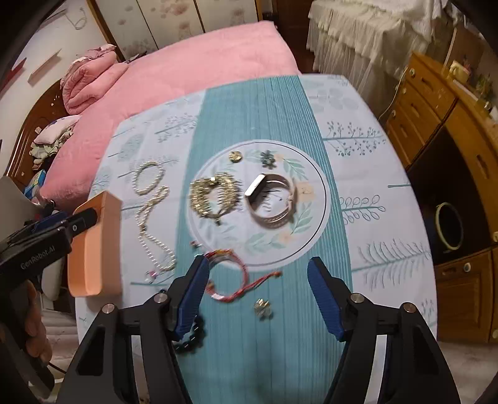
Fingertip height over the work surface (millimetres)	99
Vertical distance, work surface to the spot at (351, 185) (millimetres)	0
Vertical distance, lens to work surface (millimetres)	232
